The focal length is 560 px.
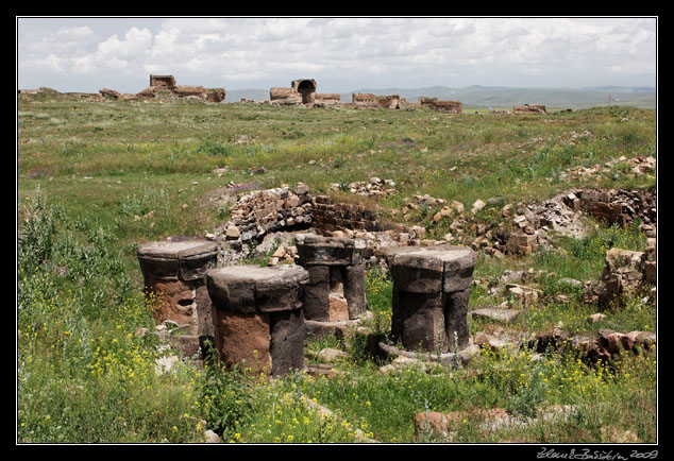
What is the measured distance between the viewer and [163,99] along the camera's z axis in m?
43.2

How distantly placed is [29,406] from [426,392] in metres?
4.02

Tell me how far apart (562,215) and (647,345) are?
7.78 m

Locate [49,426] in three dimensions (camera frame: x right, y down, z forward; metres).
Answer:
(-2.46, 1.68, 4.80)

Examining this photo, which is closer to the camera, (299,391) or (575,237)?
(299,391)

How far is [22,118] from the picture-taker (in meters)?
30.1

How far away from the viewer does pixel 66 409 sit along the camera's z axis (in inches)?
197

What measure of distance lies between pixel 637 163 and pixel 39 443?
15.8 m

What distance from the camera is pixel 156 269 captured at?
891cm

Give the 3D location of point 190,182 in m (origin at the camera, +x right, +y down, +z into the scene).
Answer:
(-4.33, -1.43, 16.59)

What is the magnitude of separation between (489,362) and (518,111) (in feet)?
121

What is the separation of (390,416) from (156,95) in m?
42.7

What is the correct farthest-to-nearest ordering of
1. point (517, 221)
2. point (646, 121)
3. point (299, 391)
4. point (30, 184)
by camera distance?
1. point (646, 121)
2. point (30, 184)
3. point (517, 221)
4. point (299, 391)

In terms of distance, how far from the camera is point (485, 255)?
12.6m

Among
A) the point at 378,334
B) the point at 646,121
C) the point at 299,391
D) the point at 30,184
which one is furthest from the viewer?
the point at 646,121

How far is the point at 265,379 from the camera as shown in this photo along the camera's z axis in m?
6.49

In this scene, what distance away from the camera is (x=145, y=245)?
364 inches

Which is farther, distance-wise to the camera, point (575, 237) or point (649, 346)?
point (575, 237)

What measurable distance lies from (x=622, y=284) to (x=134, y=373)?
7.38 meters

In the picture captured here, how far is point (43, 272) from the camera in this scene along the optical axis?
10.3 meters

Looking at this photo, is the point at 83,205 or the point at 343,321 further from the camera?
the point at 83,205

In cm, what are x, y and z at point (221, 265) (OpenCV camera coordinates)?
(-262, 79, 1274)

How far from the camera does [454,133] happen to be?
23172mm
